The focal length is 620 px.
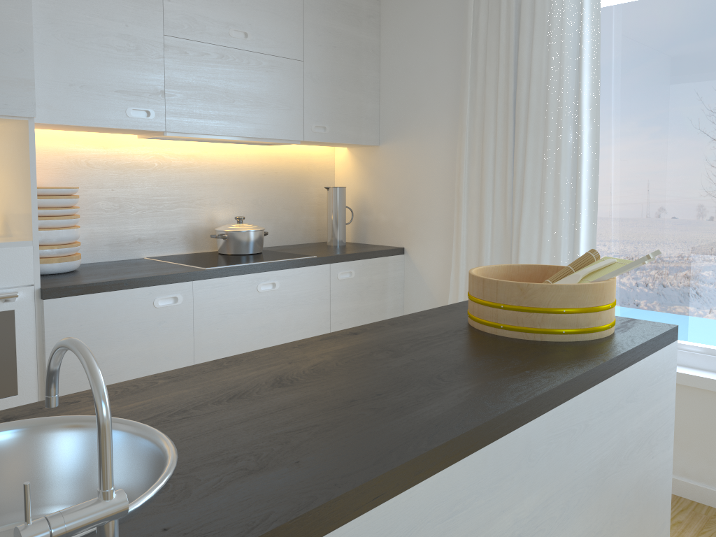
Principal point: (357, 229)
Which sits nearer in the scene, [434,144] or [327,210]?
[434,144]

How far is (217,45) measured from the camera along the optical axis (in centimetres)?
289

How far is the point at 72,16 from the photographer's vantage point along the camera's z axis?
7.91ft

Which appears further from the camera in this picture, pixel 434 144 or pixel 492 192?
pixel 434 144

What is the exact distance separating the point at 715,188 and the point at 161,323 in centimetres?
236

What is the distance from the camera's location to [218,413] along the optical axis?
1.01 metres

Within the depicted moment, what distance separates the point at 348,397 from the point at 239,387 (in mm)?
207

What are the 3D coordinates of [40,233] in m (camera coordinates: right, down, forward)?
(-1.27, 0.02, 2.48)

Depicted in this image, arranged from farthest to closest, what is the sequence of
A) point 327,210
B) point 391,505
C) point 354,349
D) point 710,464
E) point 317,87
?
point 327,210, point 317,87, point 710,464, point 354,349, point 391,505

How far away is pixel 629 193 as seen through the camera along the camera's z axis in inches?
111

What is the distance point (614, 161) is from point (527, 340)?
65.8 inches

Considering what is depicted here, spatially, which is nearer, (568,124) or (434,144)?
(568,124)

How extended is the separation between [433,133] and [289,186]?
36.5 inches

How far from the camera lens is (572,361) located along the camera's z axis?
1310 mm

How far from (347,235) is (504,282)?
248cm

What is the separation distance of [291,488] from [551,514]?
633 millimetres

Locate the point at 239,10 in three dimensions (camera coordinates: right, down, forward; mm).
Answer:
(-567, -1045, 2959)

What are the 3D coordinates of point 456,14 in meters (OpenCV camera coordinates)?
(0.53, -1.14, 3.29)

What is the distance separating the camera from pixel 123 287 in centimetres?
241

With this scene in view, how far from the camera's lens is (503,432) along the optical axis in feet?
3.33

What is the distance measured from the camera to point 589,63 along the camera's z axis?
2772mm

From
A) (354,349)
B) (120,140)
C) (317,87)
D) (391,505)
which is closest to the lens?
(391,505)

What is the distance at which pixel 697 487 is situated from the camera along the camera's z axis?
2579 millimetres
